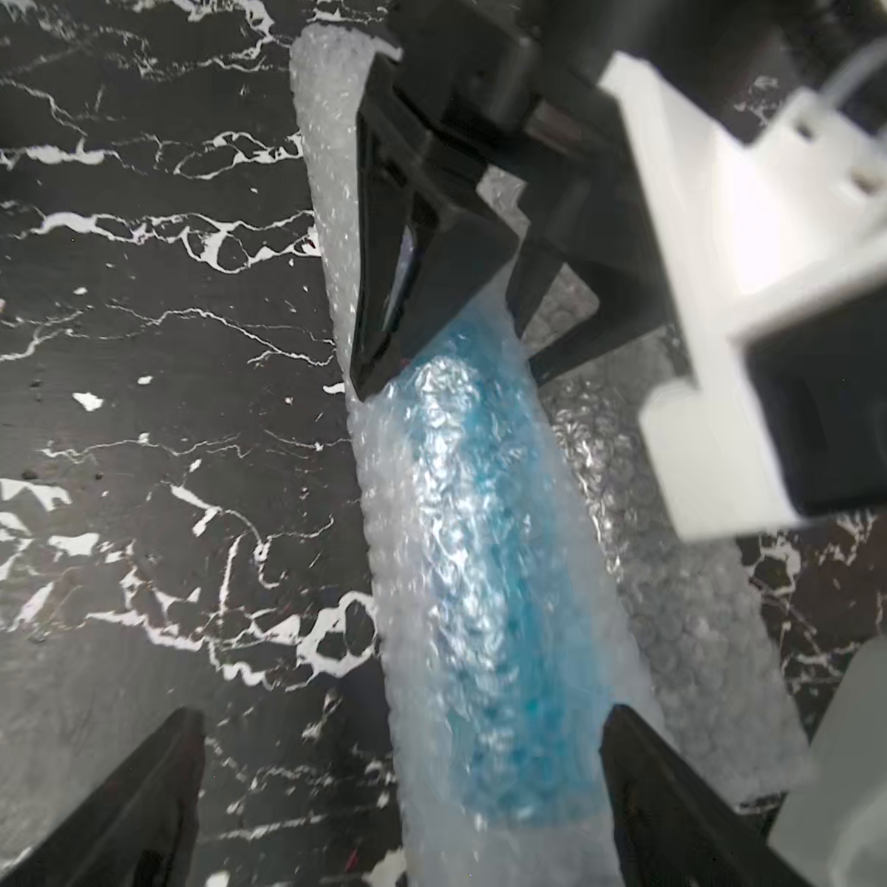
> left/right distance from the fingertips to the bubble wrap at (511, 660)
Measure in cm.
Right 2.9 cm.
> After going 7 cm forward, am I still short of the bubble wrap at (511, 660)? True or false?
False.
